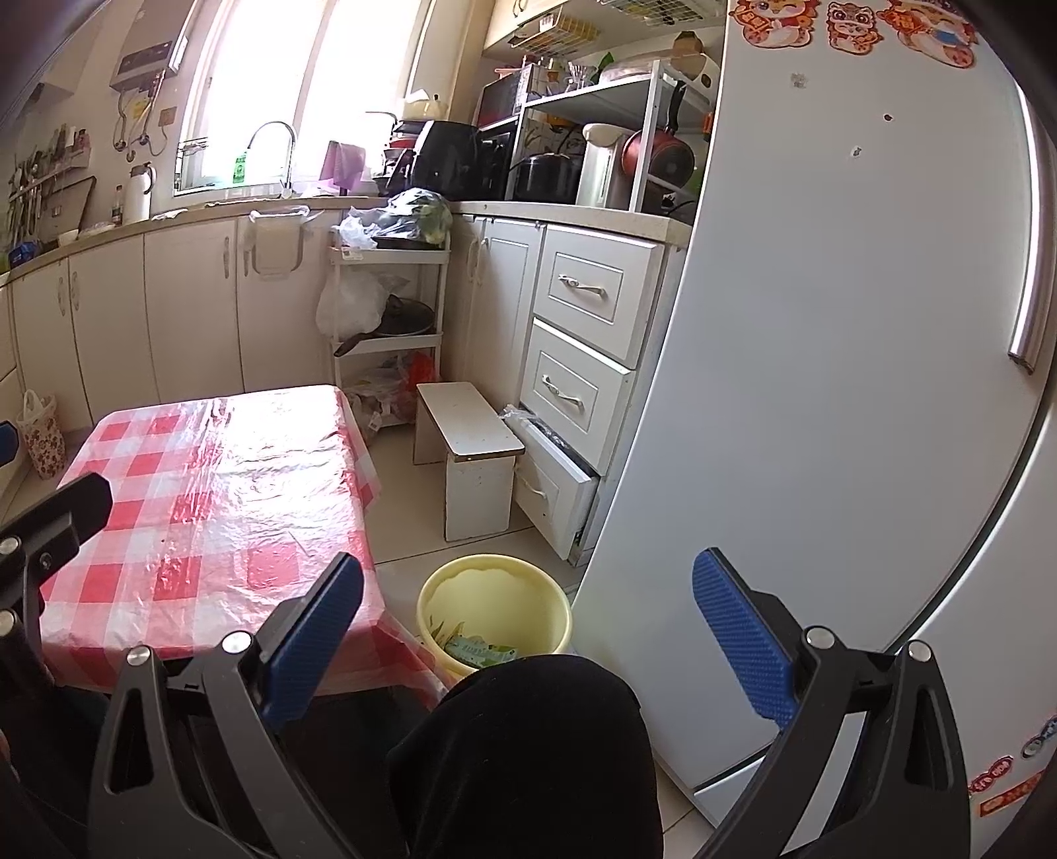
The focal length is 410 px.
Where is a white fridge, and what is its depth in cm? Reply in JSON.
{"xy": [842, 425], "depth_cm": 21.5}
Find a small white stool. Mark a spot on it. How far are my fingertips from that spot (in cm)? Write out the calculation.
Where the fingertips would meet: pixel (533, 557), depth ≈ 12.9 cm
Small white stool: pixel (460, 431), depth ≈ 84.5 cm
Ahead = object depth - fingertip depth = 84.5 - 12.9 = 71.6 cm
Right of the fingertips ≈ -14.6 cm
Down from the fingertips ≈ -6.6 cm
Distance = √(ahead² + right² + down²) = √(71.6² + (-14.6)² + (-6.6)²) = 73.4 cm
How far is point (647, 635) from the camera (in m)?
0.444
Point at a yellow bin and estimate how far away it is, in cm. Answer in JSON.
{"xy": [504, 600], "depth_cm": 58.4}
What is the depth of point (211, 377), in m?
0.954
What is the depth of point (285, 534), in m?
0.315
